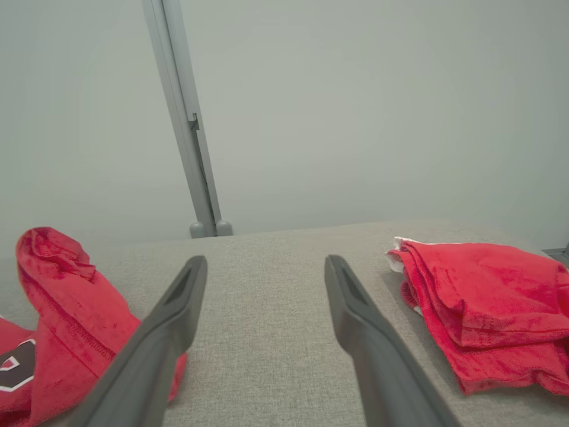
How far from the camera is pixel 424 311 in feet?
0.764

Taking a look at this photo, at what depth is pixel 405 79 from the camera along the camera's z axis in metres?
0.633

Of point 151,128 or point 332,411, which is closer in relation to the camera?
point 332,411

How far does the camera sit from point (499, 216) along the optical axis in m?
0.787

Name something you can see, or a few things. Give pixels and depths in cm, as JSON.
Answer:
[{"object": "garment", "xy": [59, 297], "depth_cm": 21.5}]

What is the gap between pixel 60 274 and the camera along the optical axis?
0.812 feet

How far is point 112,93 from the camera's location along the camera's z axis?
2.002ft

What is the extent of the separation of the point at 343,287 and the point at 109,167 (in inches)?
29.35

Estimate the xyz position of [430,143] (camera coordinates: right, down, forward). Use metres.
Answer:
(0.324, -0.156, 0.694)

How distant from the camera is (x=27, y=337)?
21.1cm

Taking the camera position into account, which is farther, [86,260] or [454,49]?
[454,49]

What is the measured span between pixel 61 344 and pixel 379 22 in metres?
0.689

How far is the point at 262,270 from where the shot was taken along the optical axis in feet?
1.100

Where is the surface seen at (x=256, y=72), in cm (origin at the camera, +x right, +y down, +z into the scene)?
(-6.0, -28.5, 61.1)

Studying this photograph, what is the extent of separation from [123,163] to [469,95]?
2.554 feet

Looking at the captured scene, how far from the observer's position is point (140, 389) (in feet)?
0.182

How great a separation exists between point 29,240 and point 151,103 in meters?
0.460

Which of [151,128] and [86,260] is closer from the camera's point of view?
[86,260]
